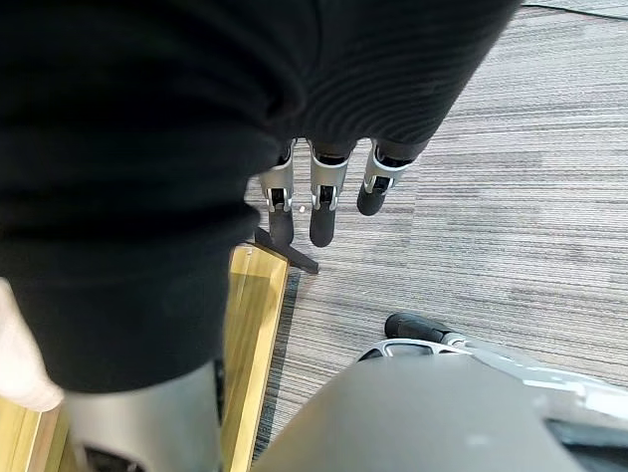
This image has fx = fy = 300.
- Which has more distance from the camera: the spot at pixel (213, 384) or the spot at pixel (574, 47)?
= spot at pixel (574, 47)
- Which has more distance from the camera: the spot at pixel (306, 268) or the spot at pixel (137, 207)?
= spot at pixel (306, 268)
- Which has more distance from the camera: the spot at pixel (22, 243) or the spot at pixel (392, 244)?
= spot at pixel (392, 244)
